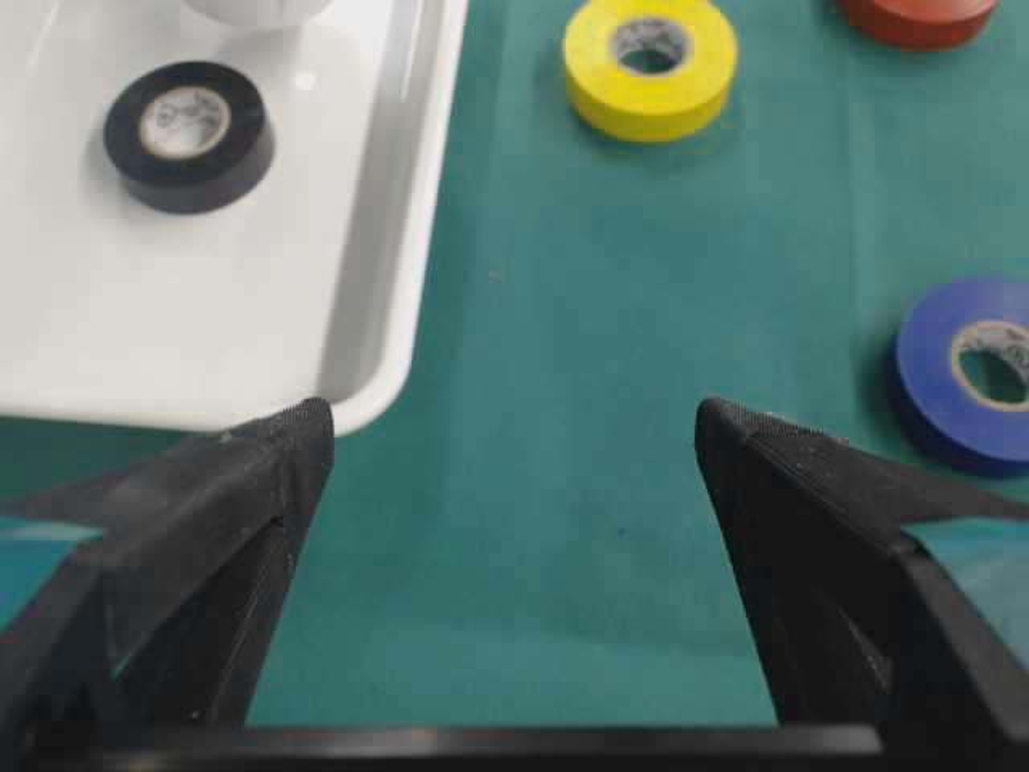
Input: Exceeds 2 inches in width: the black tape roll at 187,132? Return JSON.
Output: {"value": true}
